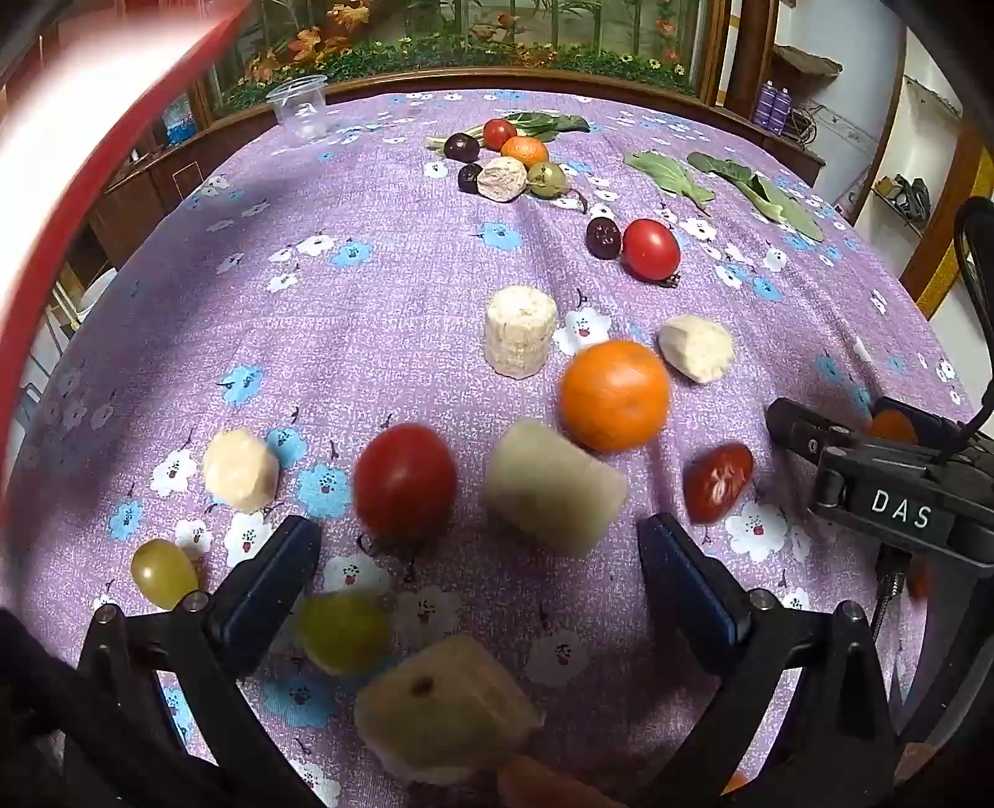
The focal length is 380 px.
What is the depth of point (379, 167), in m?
0.269
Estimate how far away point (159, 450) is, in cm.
12.5
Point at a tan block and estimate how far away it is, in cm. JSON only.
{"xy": [444, 715], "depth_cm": 5.7}
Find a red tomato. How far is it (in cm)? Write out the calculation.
Position in the image: (405, 480)
Edge pixels: (367, 445), (444, 529)
Span in pixels = √((444 − 367)² + (529 − 445)²) = 114 px
Physical span ≈ 3.2 cm
Depth = focal length × physical span ÷ span in pixels = 380 × 3.2 ÷ 114 = 10.7 cm
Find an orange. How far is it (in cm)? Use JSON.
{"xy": [615, 395], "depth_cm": 10.8}
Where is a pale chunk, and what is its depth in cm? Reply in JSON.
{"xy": [239, 470], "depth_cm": 10.4}
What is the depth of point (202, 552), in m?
0.103
